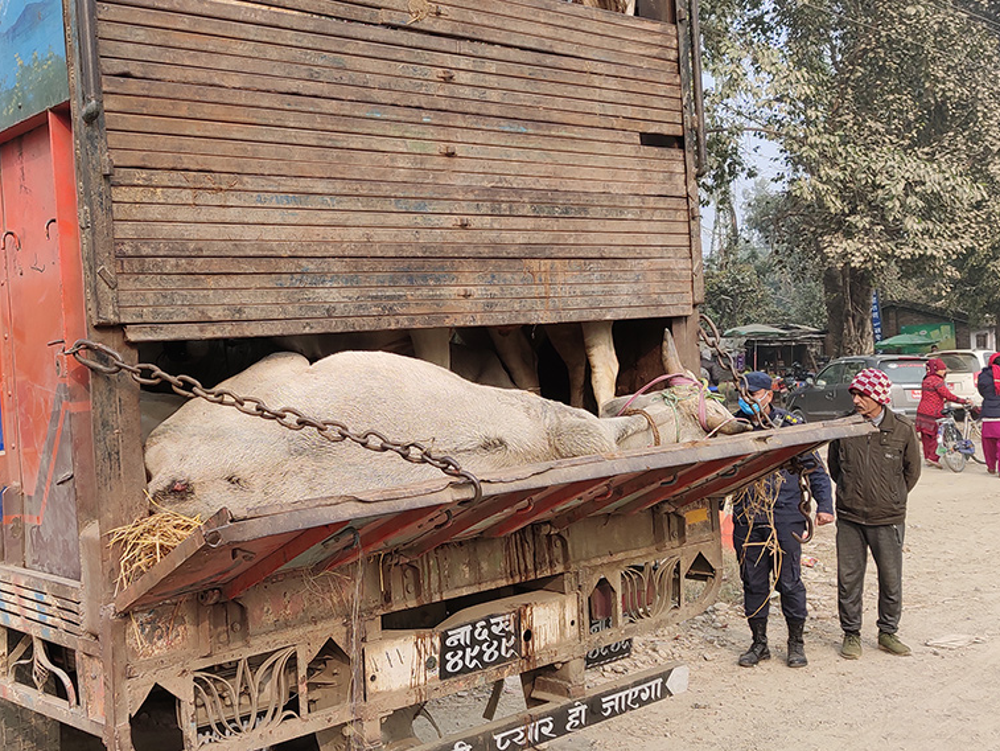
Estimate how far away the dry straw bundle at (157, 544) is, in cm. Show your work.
Endpoints: (117, 583), (199, 518)
Actual span ≈ 29.2 cm
Span in pixels = √((199 − 117)² + (583 − 518)²) = 105 px
Focal length ≈ 1040 px
Depth = focal length × actual span ÷ span in pixels = 1040 × 29.2 ÷ 105 = 289.2 cm
